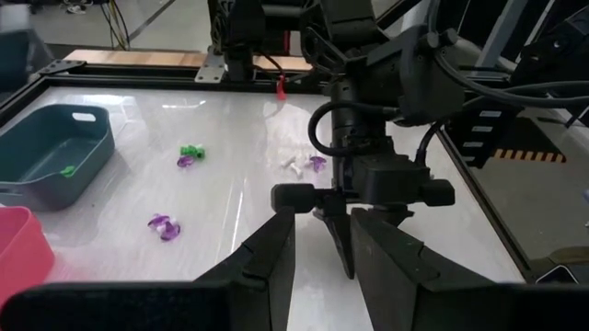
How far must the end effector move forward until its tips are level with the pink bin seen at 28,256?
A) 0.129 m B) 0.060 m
A
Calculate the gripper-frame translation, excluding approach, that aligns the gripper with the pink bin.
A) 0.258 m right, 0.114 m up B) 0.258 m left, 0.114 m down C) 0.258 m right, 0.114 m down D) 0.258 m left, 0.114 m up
B
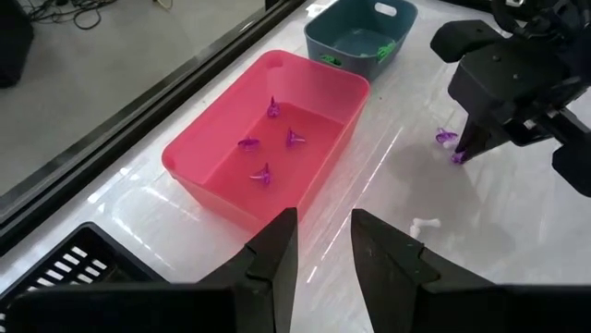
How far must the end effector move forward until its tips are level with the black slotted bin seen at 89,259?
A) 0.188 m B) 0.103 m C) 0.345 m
B
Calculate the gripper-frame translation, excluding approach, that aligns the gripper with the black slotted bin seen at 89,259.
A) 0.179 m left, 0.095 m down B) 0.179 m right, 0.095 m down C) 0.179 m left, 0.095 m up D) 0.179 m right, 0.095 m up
A
